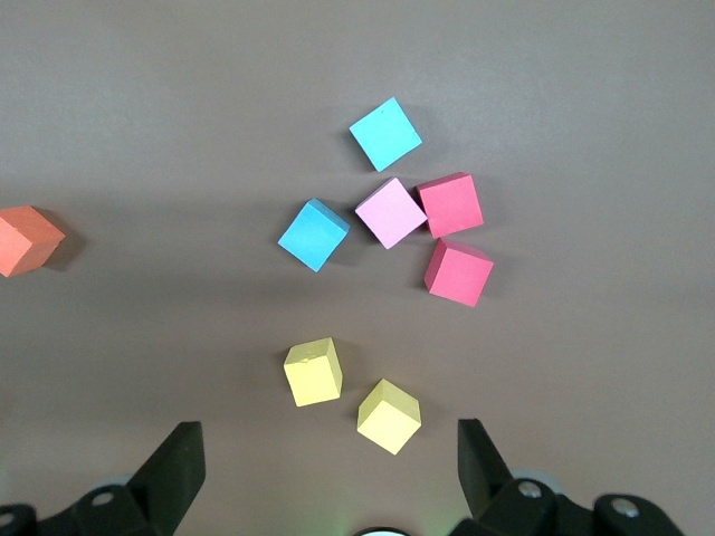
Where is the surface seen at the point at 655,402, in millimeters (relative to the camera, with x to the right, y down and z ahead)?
(419, 189, 608)

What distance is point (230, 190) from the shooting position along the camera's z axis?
556 millimetres

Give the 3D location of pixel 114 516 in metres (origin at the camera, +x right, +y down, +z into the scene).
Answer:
(-0.055, 0.055, 0.096)

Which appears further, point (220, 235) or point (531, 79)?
point (220, 235)

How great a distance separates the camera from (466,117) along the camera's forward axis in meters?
0.522

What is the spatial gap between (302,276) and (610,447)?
1.689 feet

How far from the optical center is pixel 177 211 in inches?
22.28

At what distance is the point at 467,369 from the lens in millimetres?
606

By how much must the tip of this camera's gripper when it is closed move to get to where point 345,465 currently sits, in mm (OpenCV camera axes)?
(-11, 239, 493)

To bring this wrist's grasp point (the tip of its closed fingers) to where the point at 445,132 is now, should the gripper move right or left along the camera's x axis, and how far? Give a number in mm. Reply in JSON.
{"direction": "right", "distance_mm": 115}

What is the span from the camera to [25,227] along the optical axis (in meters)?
0.532

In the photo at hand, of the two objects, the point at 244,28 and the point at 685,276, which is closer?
the point at 244,28

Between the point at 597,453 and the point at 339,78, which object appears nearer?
the point at 339,78

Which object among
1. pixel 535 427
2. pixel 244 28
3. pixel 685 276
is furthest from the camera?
pixel 535 427

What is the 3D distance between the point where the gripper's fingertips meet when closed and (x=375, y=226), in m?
0.353

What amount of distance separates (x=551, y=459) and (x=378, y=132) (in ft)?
1.754

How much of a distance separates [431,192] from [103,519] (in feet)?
1.446

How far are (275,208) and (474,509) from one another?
0.482 m

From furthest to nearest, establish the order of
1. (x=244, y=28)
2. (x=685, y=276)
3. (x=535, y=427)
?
(x=535, y=427) > (x=685, y=276) > (x=244, y=28)

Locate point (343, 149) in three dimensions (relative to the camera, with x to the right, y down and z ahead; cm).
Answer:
(-2.1, -15.0, 53.8)

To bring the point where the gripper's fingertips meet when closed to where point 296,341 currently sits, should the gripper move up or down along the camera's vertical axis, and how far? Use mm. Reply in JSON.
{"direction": "down", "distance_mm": 40}

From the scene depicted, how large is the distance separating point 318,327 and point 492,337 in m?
0.239

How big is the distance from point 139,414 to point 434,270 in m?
0.490

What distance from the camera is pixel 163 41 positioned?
0.514 meters

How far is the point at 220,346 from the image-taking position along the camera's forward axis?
614 mm

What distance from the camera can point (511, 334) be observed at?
0.590 metres

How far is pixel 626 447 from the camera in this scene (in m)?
0.629
